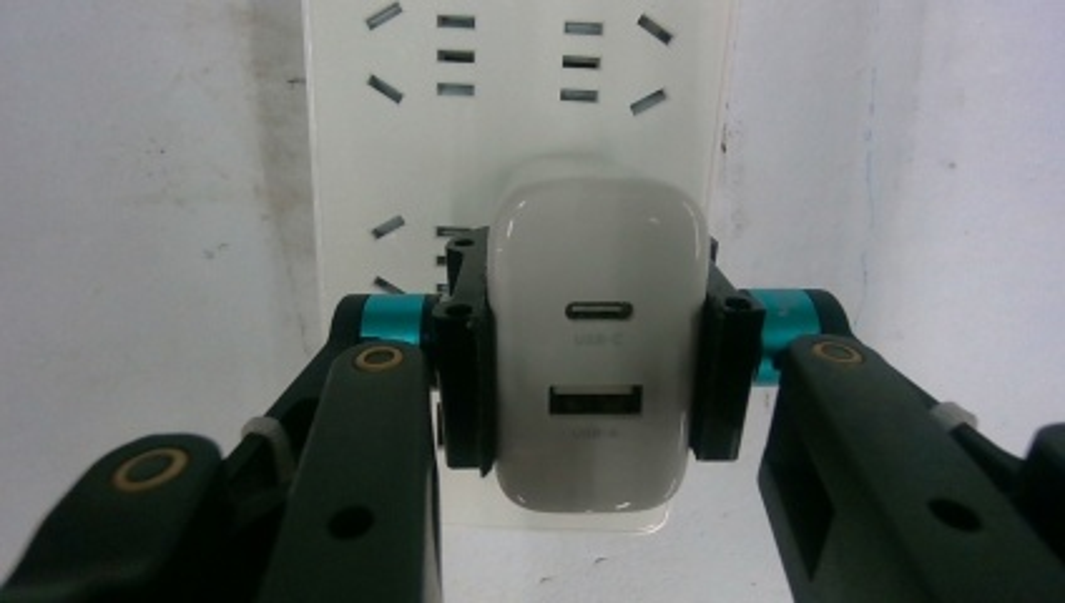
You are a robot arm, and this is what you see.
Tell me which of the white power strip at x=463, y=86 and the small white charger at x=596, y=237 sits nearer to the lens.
The small white charger is nearer.
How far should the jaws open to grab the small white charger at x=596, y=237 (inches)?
Around 1.2in across.
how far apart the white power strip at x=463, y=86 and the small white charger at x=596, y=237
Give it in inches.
About 2.1in, straight-line.
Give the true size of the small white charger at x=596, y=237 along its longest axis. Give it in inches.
I make the small white charger at x=596, y=237 about 2.1in.
